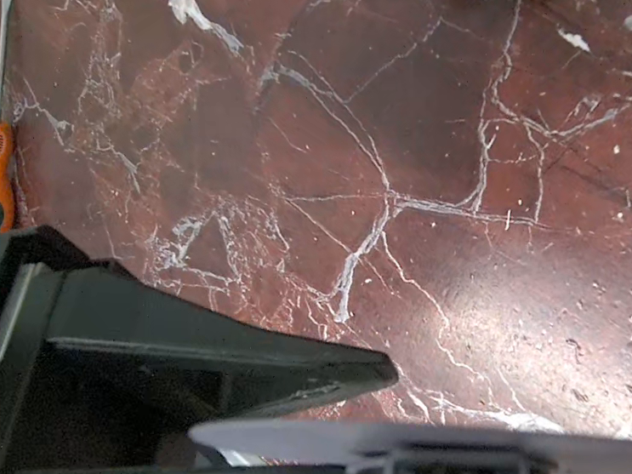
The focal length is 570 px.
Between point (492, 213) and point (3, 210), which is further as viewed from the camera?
point (3, 210)

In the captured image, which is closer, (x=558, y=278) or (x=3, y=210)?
(x=558, y=278)

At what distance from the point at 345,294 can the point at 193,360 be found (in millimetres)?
196

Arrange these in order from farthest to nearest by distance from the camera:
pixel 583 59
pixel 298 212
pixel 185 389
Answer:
pixel 298 212 > pixel 583 59 > pixel 185 389

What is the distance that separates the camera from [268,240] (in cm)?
37.4

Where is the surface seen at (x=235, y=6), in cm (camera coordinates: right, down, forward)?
(-4.1, -12.2, 36.6)

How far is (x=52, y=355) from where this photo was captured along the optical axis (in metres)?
0.152

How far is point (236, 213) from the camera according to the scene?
39.0 centimetres

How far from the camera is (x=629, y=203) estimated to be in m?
0.228

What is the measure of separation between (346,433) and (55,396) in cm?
9.8

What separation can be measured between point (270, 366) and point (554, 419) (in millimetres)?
179

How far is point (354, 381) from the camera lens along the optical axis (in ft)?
0.498

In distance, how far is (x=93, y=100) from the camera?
468 millimetres

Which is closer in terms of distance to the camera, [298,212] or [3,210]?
[298,212]

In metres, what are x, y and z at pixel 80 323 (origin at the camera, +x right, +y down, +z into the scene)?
(-0.053, 0.020, 0.152)

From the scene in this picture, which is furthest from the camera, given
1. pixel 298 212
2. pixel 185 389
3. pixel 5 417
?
pixel 298 212

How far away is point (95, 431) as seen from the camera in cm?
16.1

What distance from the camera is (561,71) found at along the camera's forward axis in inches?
9.53

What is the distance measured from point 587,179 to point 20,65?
1.478ft

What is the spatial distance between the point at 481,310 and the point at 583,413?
0.227ft

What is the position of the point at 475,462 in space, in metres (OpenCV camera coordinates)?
(0.021, 0.027, 0.070)

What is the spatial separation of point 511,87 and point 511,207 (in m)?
0.051

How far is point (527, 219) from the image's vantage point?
0.260 meters
